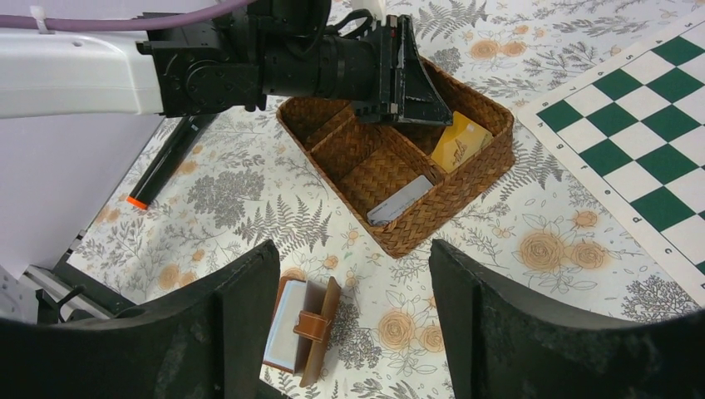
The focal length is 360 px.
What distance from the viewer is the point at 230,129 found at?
2.120ft

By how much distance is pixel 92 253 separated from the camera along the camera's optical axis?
62.6 cm

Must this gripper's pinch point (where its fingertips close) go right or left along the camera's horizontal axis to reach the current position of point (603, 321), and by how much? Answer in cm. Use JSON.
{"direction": "right", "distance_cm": 4.7}

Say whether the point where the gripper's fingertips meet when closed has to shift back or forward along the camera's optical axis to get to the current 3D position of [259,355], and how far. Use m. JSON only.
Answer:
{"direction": "back", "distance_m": 0.030}

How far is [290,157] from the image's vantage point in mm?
558

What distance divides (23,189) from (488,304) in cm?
84.3

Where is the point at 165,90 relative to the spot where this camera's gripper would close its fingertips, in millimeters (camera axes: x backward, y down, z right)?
(-128, -106, -148)

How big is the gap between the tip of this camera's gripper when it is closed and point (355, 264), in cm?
29.1

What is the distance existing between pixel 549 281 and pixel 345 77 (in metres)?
0.279

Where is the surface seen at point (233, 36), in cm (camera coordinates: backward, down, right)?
(-28.8, -13.5, -9.9)

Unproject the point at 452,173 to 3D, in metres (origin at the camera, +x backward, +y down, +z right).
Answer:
(-0.357, -0.030, 0.096)

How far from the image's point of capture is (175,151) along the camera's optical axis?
63.8cm

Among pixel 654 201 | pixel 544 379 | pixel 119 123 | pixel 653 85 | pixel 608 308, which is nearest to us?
pixel 544 379

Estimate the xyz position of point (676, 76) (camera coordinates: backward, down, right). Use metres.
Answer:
(-0.400, -0.142, 0.360)

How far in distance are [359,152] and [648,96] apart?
340 mm

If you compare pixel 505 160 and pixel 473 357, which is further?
pixel 505 160

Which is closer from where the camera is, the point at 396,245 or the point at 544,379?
the point at 544,379

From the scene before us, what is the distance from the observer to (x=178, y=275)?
1.736 feet

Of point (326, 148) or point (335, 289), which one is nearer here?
point (335, 289)

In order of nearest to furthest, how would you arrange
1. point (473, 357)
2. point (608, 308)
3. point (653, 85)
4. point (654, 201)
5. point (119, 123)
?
point (473, 357) → point (608, 308) → point (654, 201) → point (653, 85) → point (119, 123)

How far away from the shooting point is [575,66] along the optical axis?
45.2cm

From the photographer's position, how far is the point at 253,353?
0.366ft

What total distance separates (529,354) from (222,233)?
52.6 centimetres

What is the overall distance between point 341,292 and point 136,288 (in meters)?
0.344

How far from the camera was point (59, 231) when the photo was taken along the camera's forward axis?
704mm

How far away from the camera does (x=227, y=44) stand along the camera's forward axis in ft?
0.944

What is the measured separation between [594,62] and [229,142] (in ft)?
1.822
